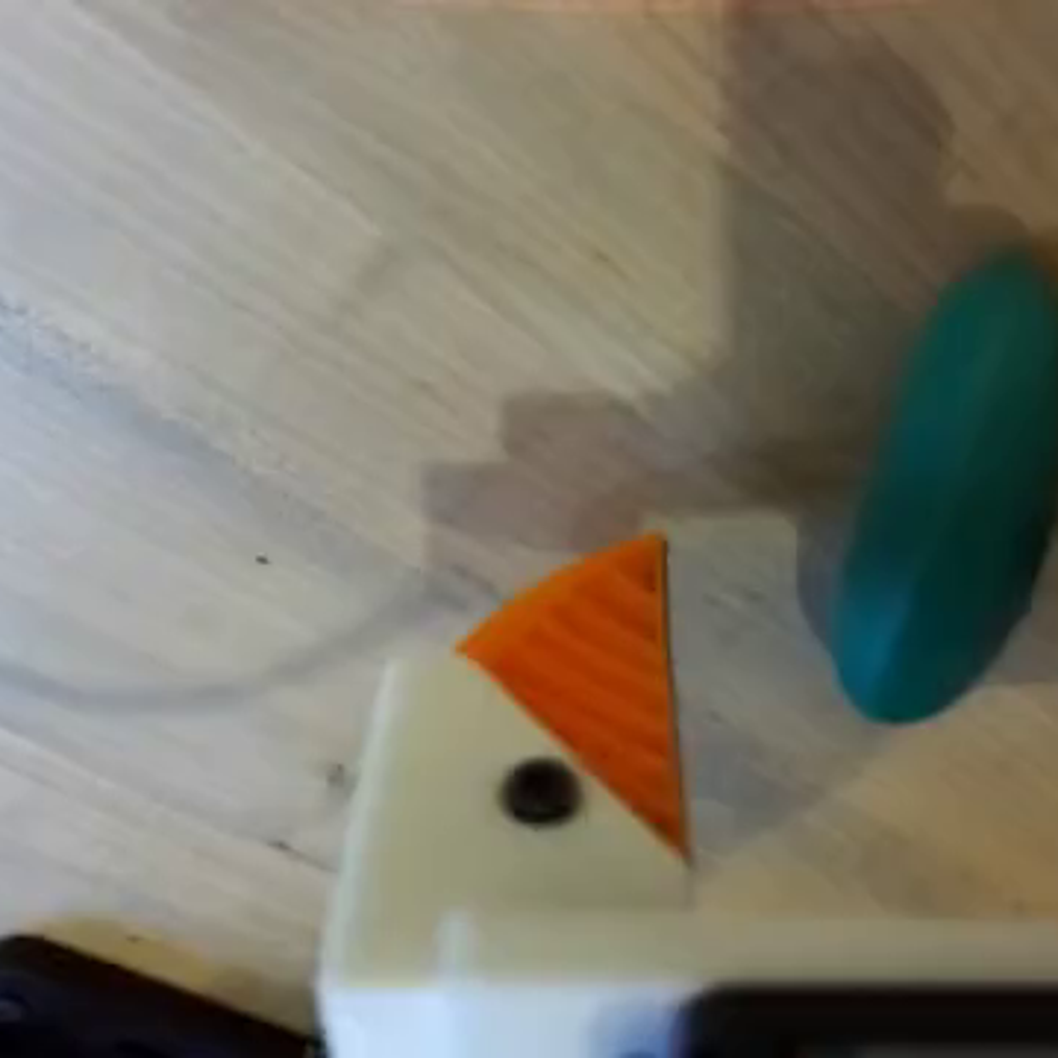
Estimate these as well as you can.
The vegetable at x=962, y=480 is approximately 31 mm in width.
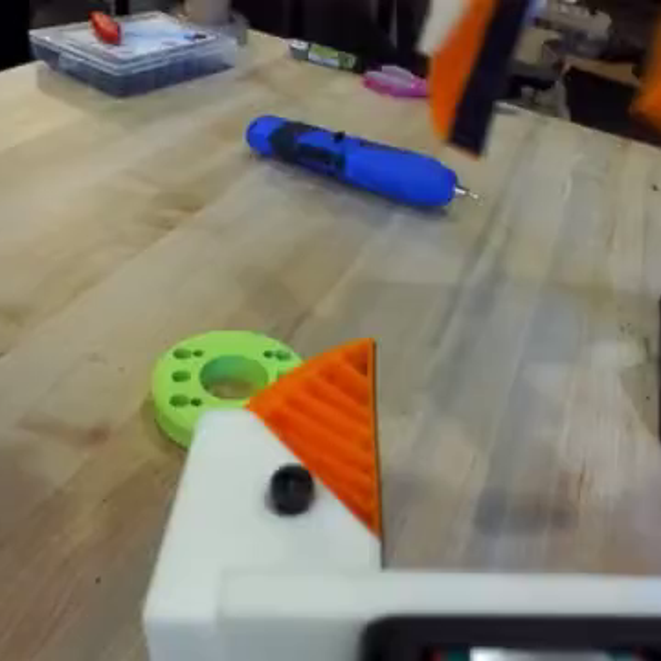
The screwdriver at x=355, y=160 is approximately 46 mm in width.
